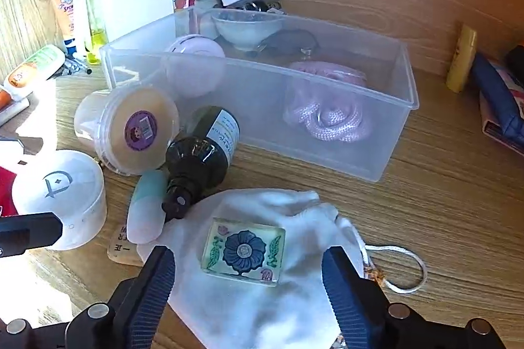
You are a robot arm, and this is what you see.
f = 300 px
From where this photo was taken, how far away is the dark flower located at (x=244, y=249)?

approx. 5.0 inches

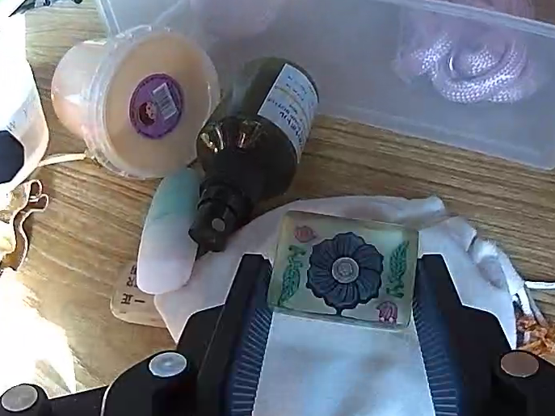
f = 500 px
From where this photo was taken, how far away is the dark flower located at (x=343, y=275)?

approx. 4.5 inches

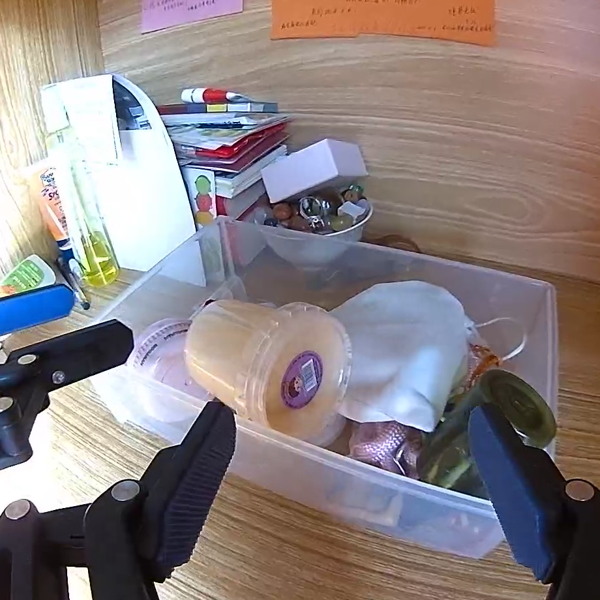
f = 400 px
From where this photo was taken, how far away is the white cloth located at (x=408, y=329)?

approx. 7.9 inches

